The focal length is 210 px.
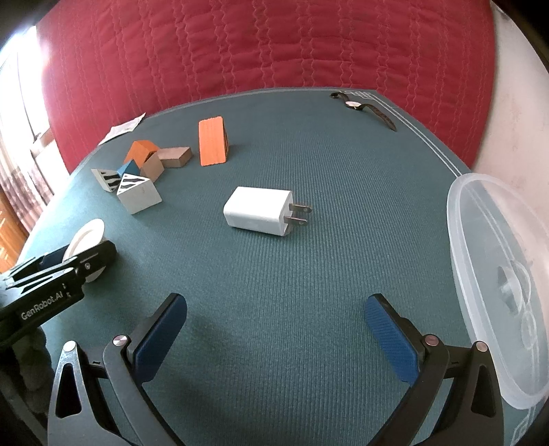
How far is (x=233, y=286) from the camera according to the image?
0.127 m

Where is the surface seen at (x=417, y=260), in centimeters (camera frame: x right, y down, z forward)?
(9.9, 1.9, 12.4)

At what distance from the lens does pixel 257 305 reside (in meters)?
0.118

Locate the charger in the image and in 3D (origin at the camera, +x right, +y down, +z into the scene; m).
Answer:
[258, 212], at (-0.011, -0.013, 0.134)

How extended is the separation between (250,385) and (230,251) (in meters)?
0.088

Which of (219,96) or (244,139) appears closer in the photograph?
(244,139)

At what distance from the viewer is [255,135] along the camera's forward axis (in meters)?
0.259

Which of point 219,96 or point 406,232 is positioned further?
point 219,96

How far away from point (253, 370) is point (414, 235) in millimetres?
143

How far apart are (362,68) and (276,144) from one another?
0.402 meters

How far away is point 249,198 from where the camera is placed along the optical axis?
0.141 metres

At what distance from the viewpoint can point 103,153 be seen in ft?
1.135

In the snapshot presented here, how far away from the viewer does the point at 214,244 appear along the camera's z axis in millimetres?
149

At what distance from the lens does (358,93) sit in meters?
0.390

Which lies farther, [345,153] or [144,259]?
[345,153]

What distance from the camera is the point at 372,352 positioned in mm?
92

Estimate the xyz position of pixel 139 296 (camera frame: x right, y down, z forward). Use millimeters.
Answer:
(-98, 46, 125)

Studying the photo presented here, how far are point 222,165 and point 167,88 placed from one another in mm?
445
